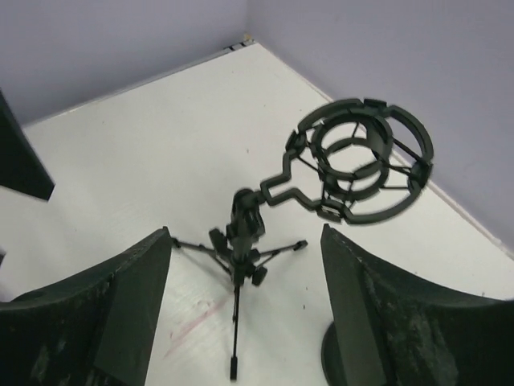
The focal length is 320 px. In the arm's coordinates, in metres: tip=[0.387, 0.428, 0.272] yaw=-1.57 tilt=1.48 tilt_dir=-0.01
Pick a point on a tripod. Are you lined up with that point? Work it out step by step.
Tripod: at (238, 260)
Spot straight below the gripper: (225, 339)
Gap right in the picture ≈ 0.006 m
Gap up in the picture ≈ 0.056 m
Picture right, in the arm's axes = (cos(yaw), sin(yaw)) = (cos(-1.57), sin(-1.57)) = (0.001, -1.000)
Picture up, in the arm's axes = (-sin(yaw), cos(yaw)) = (1.000, 0.001)
Move = gap right × picture right + gap up × picture up = 0.006 × (0.001, -1.000) + 0.056 × (1.000, 0.001) = (0.056, -0.006) m
New position = tip + move = (0.387, 0.428) + (0.056, -0.006) = (0.443, 0.422) m
Distance to move = √(0.056² + (-0.006)²) = 0.056 m
Lined up (within 0.02 m)? 0.056 ≥ 0.02, so no
